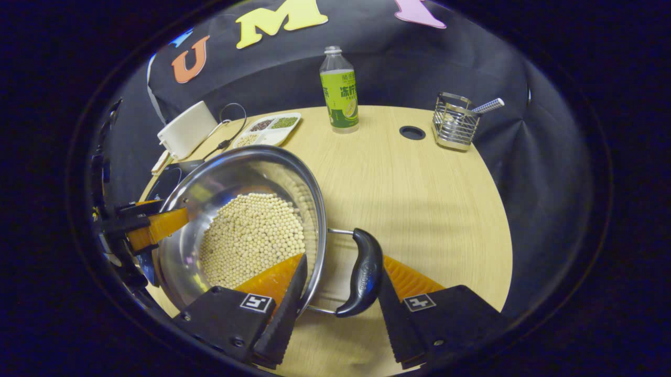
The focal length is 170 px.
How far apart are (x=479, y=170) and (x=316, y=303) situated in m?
0.361

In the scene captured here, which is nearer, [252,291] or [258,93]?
[252,291]

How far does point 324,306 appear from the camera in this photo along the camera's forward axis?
14.6cm

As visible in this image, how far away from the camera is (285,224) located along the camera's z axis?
0.204 metres

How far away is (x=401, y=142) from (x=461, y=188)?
0.498 feet

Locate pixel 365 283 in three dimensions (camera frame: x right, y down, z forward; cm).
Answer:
(1.9, 7.0, 9.7)

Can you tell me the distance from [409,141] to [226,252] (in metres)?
0.384

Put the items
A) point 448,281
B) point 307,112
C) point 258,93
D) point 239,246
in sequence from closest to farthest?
point 448,281 → point 239,246 → point 307,112 → point 258,93

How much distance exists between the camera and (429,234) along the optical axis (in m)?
0.182

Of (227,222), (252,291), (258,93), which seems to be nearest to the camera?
(252,291)

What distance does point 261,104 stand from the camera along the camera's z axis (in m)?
0.521

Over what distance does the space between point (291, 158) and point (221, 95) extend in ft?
2.216

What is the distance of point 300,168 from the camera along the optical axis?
168 millimetres

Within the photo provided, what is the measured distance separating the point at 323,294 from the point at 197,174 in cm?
26.5

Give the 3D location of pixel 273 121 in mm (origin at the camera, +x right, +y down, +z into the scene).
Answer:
(-169, -217, 386)

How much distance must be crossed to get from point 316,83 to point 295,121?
0.230 m

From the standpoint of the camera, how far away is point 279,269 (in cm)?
10.8

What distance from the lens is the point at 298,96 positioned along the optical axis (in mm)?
491

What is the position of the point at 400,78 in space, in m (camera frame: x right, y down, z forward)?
(0.201, -0.413, 0.386)

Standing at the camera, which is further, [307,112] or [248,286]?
[307,112]

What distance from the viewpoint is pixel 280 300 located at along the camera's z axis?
7.2 centimetres

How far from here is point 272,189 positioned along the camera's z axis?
0.746 ft

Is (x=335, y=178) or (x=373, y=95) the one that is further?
(x=373, y=95)
